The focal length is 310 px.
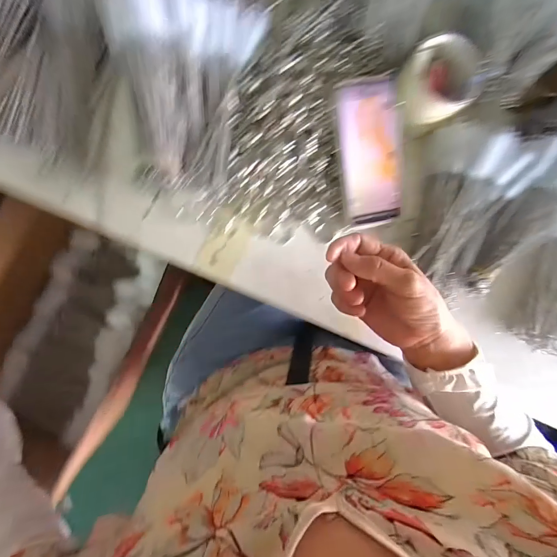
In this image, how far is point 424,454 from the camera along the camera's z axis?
0.659 feet

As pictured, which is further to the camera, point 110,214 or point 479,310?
point 479,310

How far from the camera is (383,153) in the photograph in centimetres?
38.0

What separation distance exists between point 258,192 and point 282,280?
0.110m

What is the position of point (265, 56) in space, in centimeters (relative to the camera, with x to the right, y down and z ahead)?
(-1.4, -24.8, 34.8)

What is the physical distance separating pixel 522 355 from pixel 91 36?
2.165 ft

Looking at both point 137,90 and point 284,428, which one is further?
point 137,90

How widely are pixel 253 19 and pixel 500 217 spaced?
0.374 metres

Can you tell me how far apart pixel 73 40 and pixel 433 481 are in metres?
0.508

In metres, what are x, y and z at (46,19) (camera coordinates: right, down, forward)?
(-0.242, -0.270, 0.326)

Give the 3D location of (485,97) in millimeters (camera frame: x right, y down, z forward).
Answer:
(265, -231, 399)

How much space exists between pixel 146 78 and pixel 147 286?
51.6 cm

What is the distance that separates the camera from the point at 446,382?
0.276 meters

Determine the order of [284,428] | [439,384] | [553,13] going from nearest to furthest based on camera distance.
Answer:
1. [284,428]
2. [439,384]
3. [553,13]

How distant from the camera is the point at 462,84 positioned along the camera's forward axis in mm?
355

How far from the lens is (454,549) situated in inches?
6.17

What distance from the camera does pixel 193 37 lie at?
0.328 metres

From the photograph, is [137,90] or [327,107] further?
[327,107]

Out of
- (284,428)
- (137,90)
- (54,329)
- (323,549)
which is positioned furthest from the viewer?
(54,329)

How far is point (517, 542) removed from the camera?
167 millimetres

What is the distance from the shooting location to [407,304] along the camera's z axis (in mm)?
252

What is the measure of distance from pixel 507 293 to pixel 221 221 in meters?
0.399

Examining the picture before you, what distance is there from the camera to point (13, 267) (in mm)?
675
